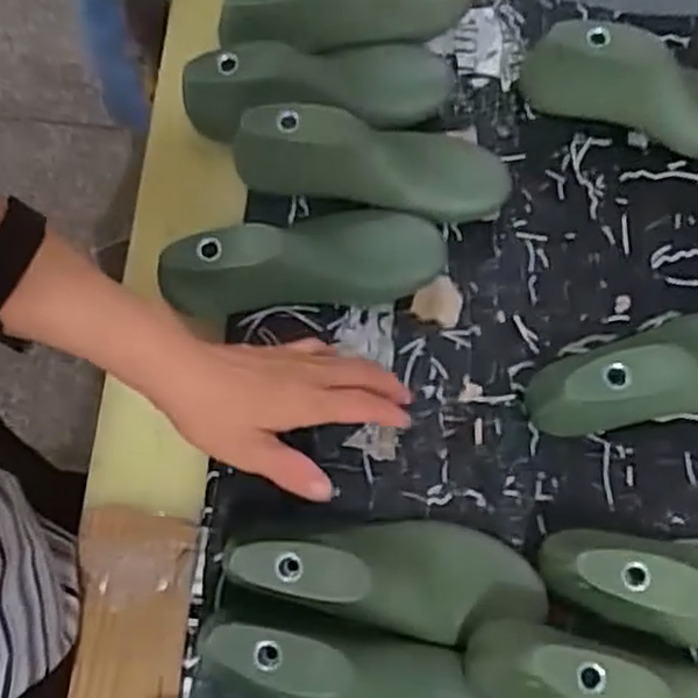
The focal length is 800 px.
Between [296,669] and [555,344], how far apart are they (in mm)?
289

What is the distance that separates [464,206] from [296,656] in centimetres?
32.3

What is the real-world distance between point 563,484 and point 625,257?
176mm

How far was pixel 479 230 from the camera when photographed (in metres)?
0.603

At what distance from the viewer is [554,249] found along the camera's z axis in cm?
60.2

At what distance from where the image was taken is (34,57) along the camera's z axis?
4.961ft

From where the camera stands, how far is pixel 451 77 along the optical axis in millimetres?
637

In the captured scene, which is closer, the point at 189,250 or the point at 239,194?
the point at 189,250

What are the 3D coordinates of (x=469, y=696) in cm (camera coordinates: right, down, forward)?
(6.9, 20.2, 47.2)

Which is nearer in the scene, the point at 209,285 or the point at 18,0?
the point at 209,285

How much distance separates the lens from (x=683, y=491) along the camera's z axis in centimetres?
55.1

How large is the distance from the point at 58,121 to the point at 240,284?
1.140 metres

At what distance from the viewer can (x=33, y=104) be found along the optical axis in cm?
150.9

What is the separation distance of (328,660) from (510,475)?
7.35 inches

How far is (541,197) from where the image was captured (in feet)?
2.011

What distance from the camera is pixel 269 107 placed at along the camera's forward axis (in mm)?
541

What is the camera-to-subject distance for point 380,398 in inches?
18.76

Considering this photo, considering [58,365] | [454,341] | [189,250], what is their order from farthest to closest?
[58,365] → [454,341] → [189,250]

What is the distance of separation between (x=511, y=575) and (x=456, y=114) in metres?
0.349

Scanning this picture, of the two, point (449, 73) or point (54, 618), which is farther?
point (449, 73)

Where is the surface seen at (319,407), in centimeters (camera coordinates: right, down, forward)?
(-1.7, 3.3, 45.0)

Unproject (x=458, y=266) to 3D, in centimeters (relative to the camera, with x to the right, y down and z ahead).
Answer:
(8.0, -6.0, 59.1)

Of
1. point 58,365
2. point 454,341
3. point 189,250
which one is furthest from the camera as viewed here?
point 58,365
